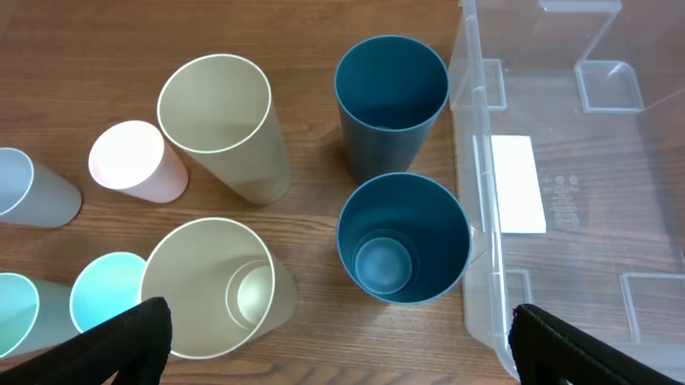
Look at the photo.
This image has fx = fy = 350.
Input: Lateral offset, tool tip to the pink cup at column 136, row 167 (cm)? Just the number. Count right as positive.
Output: -22.2
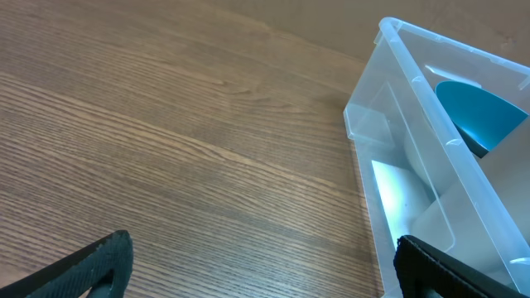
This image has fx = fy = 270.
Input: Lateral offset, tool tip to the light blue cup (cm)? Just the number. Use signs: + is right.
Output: 29.9
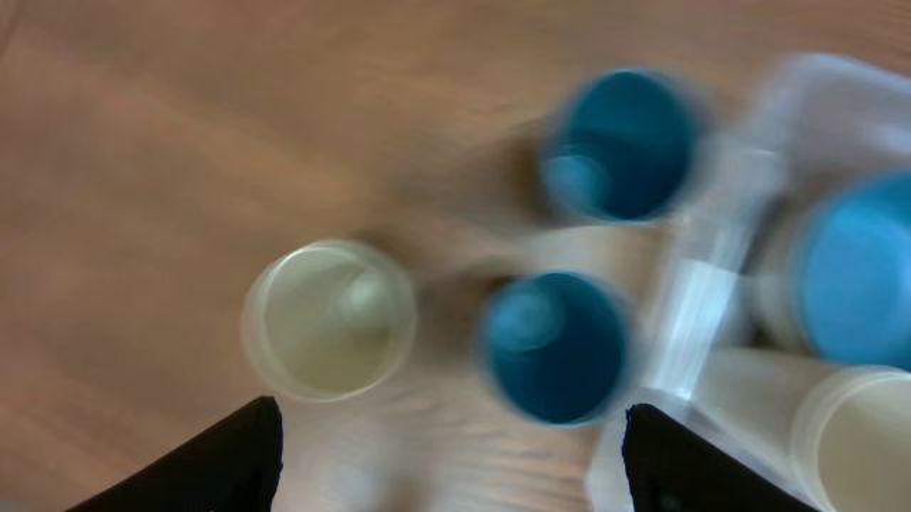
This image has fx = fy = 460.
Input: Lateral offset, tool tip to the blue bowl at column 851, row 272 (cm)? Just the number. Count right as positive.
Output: 33.7
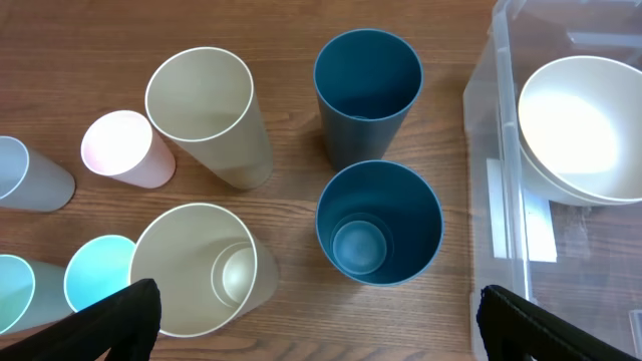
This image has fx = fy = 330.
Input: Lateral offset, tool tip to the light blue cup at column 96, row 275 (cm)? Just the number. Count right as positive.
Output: -23.6
